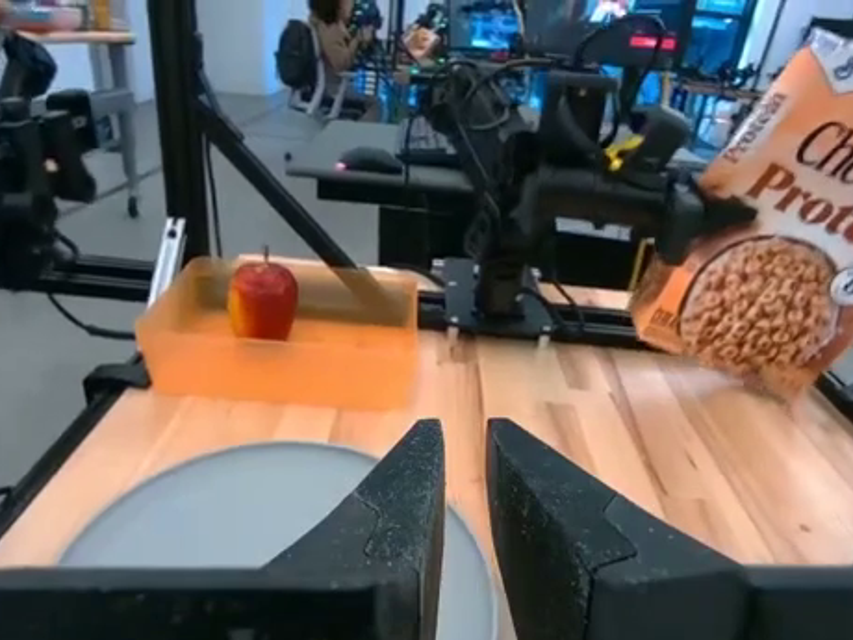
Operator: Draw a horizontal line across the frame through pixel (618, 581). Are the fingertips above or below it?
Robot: Above.
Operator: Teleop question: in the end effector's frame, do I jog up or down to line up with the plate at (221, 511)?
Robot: Down.
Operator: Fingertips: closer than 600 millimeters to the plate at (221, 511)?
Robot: Yes.
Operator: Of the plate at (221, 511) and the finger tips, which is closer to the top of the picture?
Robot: The finger tips.
